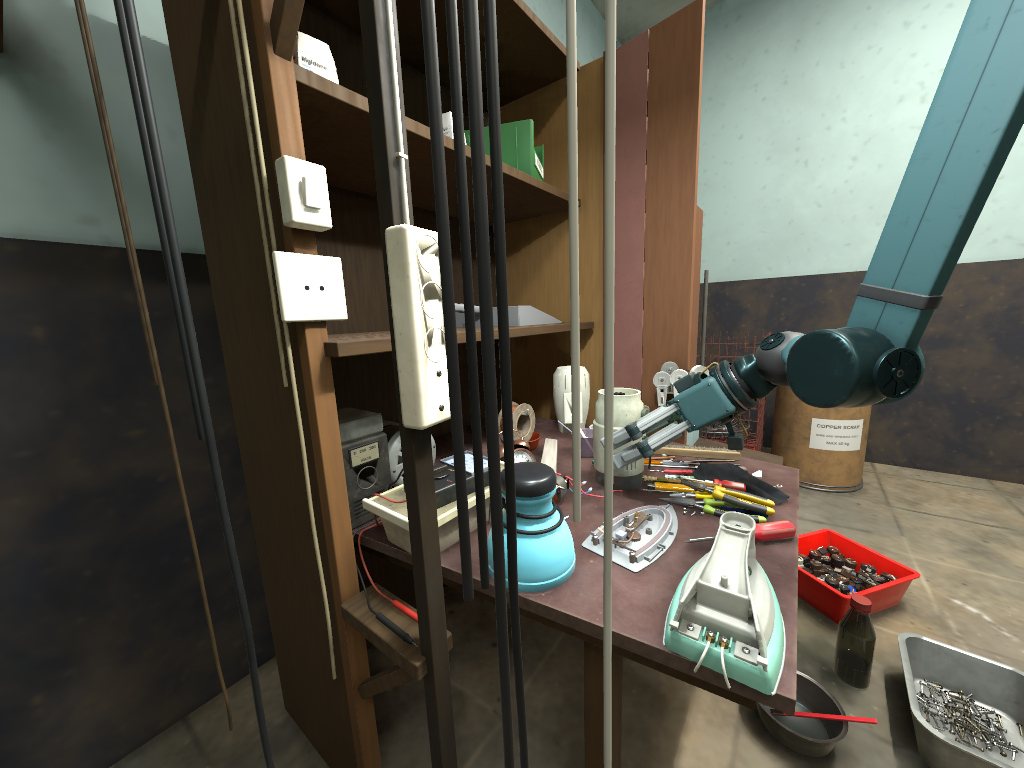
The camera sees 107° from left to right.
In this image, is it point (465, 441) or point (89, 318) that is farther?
point (465, 441)

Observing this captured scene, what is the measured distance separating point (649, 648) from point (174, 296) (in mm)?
569

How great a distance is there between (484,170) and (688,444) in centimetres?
103.5

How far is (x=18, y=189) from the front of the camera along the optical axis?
2.011 feet

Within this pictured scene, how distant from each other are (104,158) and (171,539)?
74.4 cm

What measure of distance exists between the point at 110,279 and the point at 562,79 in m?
1.156

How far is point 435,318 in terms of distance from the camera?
1.272 ft

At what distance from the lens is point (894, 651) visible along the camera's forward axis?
0.925 m

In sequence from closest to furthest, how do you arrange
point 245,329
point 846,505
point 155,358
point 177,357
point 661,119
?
point 155,358, point 245,329, point 177,357, point 661,119, point 846,505

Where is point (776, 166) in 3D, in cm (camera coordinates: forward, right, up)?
(205.6, 143.8, 118.2)

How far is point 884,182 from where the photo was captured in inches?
71.86

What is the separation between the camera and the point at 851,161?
1881 millimetres

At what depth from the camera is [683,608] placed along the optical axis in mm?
396

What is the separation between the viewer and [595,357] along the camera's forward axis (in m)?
1.133

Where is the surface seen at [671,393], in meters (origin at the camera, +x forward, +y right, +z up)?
(0.953, 0.402, -0.024)

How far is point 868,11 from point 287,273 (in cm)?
283.4

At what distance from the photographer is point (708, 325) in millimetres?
2377

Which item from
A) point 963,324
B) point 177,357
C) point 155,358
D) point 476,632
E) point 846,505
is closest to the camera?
point 155,358

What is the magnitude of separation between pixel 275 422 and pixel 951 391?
274.9 cm

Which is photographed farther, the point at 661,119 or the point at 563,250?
the point at 563,250

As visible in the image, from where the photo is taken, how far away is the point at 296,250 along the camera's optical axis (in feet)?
1.561

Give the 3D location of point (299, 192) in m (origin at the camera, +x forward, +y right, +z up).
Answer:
(0.448, -0.252, 0.227)

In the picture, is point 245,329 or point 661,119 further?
point 661,119
